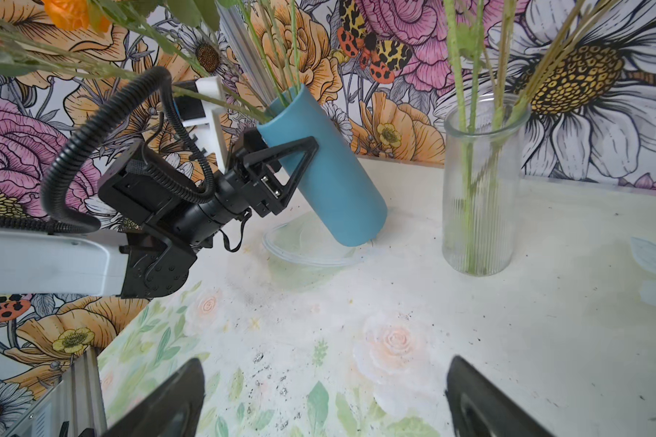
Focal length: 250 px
Would a 10 cm advance of the TCP along its approach vector fall short of the blue vase near <340, 192>? Write 1 for yes and 0 for no.
Answer: 1
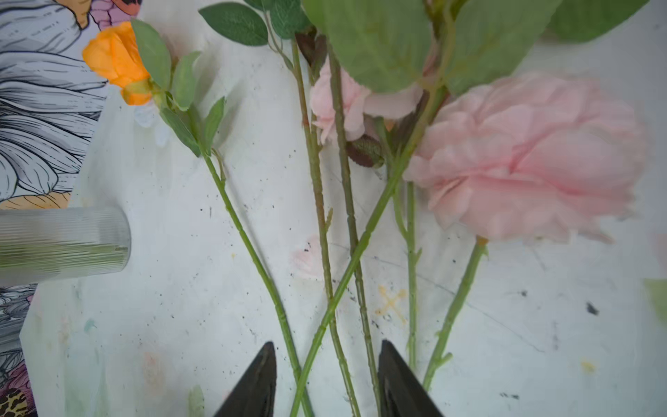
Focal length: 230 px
Would a 30 cm advance of the TCP along its approach vector fall short of the orange flower near <112, 58>? Write 1 for yes and 0 for no.
Answer: 0
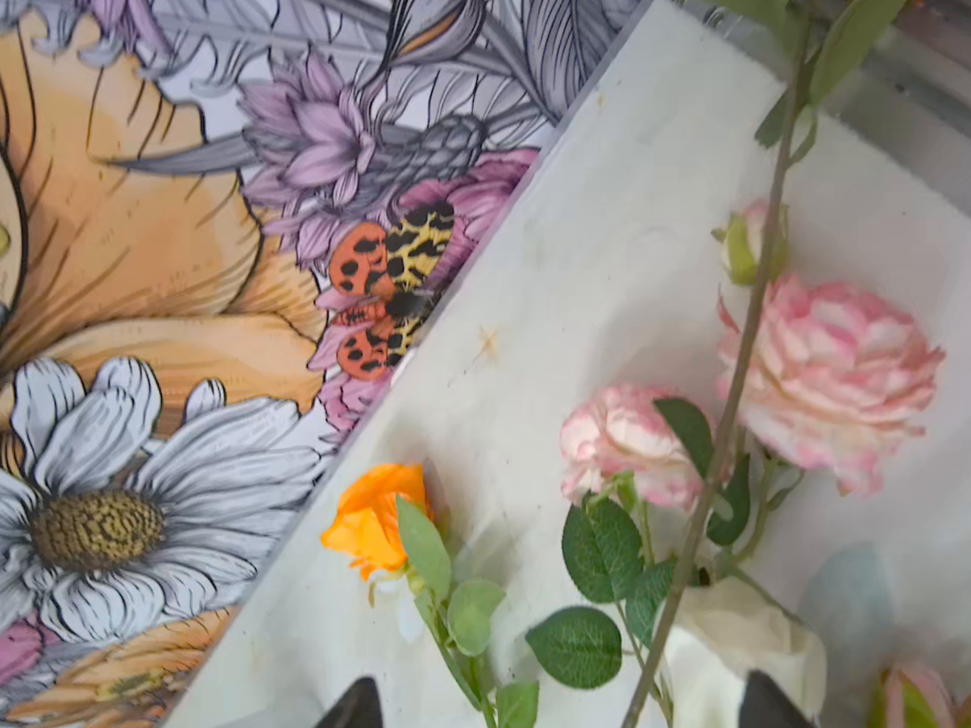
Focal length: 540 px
Would a 48 cm advance of the TCP along its approach vector fall short of the orange flower near <363, 533>? Write 1 for yes and 0 for no.
Answer: 0
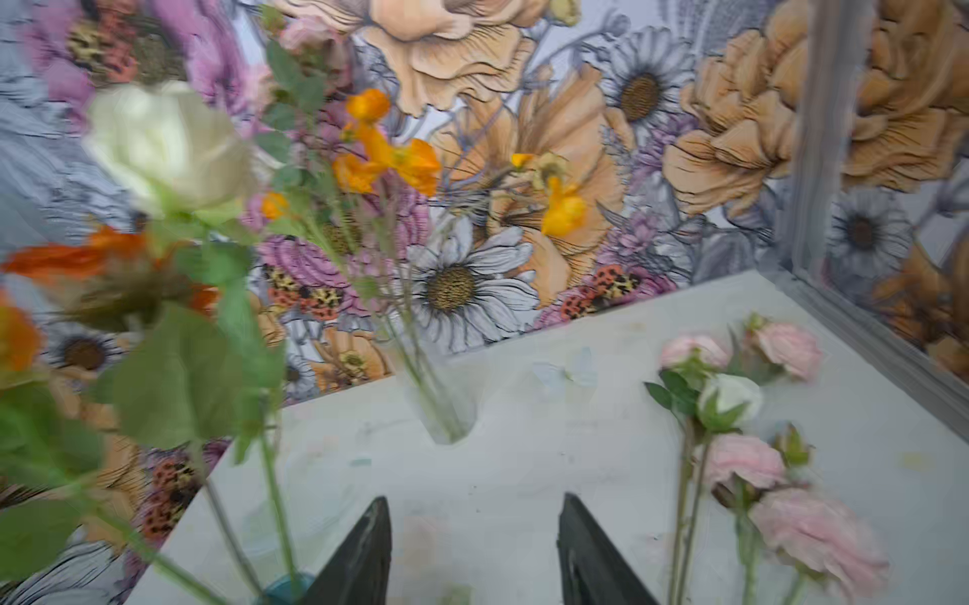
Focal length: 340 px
Would a 20 cm advance of the TCP along its approach vector fall short of the stem near <684, 574>? Write 1 for yes and 0 for no.
Answer: 0
